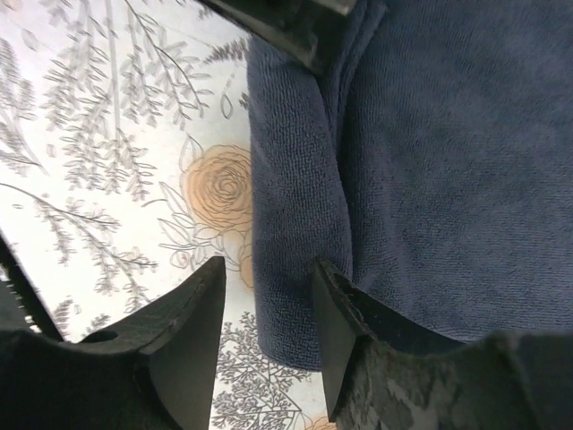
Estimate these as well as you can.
The lateral shift required before the jaws line up with the grey towel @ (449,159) is 7 cm right.
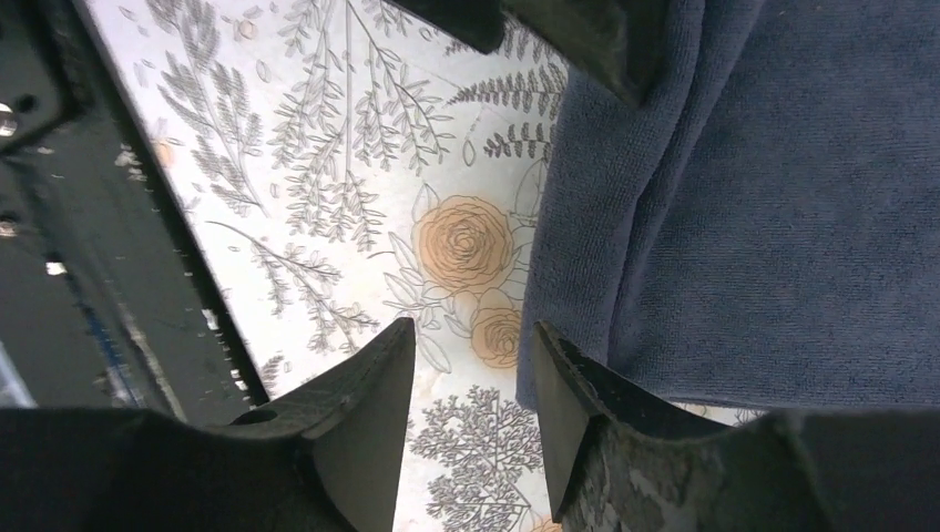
The lateral shift required before the jaws line up with the dark slate-grey towel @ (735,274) is 9 cm right.
